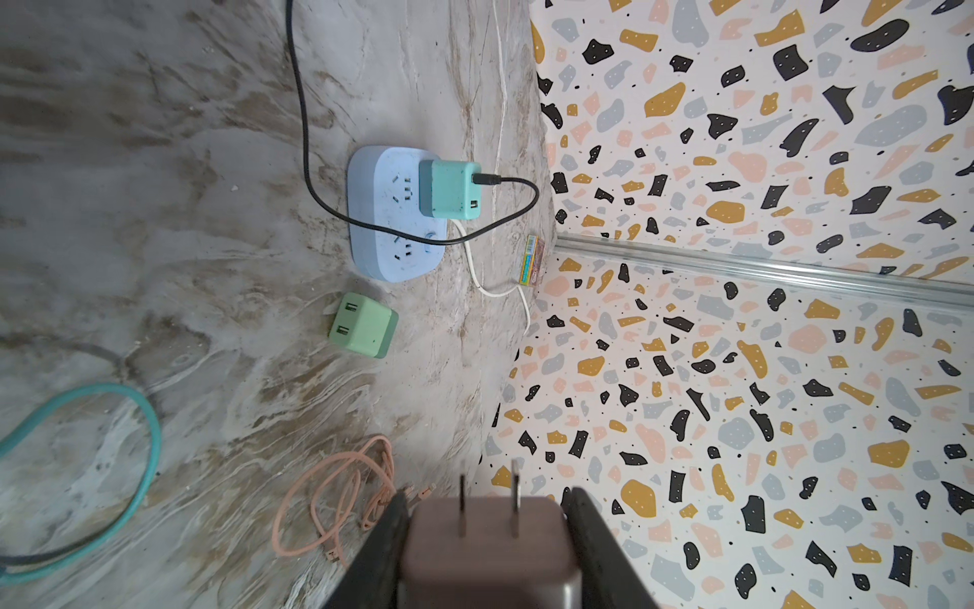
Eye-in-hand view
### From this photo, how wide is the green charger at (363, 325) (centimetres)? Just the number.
4.8

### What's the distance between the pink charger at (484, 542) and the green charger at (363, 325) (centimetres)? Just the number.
21.2

